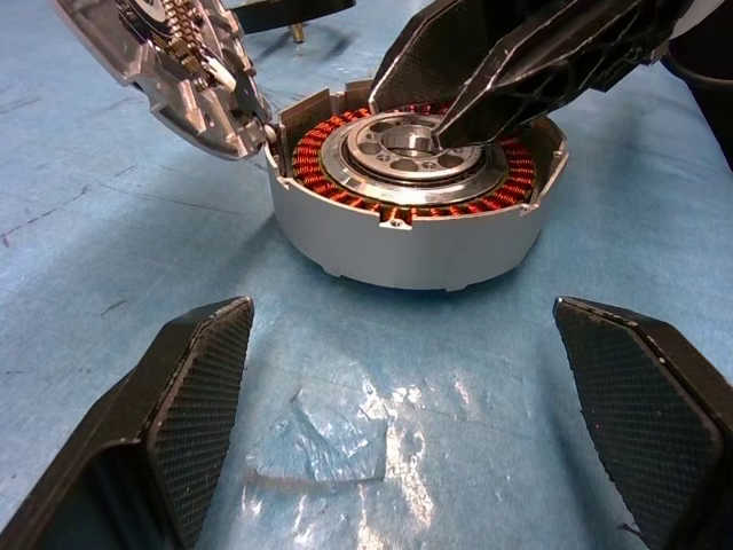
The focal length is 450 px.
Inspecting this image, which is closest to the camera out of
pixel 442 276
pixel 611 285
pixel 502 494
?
pixel 502 494

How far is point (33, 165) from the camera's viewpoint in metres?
0.182

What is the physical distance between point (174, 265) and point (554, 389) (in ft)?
0.385

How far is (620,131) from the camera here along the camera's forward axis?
22.3 cm

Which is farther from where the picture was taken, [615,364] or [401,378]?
[401,378]

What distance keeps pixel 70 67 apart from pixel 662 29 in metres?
0.292

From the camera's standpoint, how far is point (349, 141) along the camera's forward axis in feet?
0.467

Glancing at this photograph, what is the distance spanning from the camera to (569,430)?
0.107 m

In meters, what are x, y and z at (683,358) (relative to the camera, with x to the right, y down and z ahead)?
(0.047, 0.012, 0.066)

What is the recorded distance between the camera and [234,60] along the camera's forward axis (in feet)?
0.441

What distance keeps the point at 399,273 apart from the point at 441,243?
0.048 feet

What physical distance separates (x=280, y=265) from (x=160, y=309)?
38 millimetres

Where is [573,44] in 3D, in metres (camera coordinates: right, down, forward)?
(0.050, -0.058, 0.109)

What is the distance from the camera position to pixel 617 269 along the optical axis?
14.8cm

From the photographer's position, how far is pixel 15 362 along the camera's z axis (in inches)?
4.52

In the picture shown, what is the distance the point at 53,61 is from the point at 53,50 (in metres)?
0.019

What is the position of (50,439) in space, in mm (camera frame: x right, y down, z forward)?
(-72, 37, 101)

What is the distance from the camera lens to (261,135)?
0.131 m

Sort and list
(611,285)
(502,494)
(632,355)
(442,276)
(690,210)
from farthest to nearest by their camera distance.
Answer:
(690,210) → (611,285) → (442,276) → (502,494) → (632,355)

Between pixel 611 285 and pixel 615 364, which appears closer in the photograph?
pixel 615 364

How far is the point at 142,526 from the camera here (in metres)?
0.060

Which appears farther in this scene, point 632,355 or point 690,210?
point 690,210

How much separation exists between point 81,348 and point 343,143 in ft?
0.316
